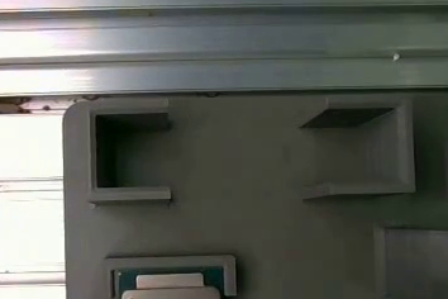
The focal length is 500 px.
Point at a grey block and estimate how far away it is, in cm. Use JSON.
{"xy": [367, 134], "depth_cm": 22.1}
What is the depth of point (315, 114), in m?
0.205
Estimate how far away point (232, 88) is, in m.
0.236
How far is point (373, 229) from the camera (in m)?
0.228
